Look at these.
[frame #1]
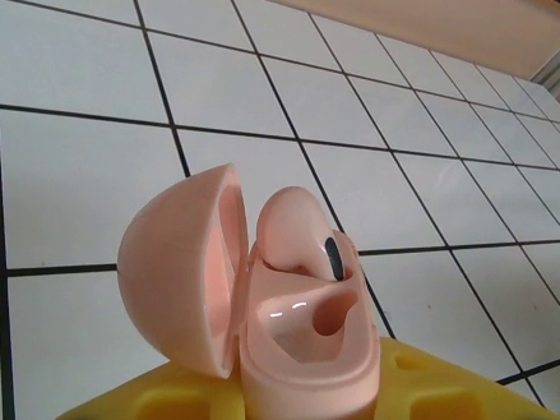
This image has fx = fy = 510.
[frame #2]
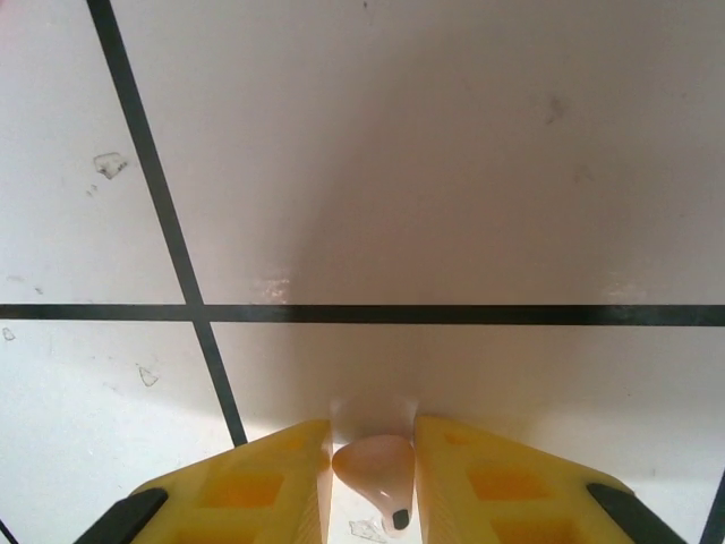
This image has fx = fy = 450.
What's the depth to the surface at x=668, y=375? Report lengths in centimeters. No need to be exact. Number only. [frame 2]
8

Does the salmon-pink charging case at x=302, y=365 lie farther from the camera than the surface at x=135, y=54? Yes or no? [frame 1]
No

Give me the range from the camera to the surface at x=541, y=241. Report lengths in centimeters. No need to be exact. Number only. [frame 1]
47

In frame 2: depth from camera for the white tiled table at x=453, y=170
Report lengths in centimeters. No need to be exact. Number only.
7

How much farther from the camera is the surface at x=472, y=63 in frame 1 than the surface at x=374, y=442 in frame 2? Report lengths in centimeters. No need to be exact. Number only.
61

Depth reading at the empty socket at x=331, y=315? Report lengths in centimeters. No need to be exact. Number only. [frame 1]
9

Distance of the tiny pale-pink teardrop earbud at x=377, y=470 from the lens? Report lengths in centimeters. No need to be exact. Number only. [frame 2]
9

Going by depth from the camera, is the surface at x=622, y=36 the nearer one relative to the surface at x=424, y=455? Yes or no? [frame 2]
Yes

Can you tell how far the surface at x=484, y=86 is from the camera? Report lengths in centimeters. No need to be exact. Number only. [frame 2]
6

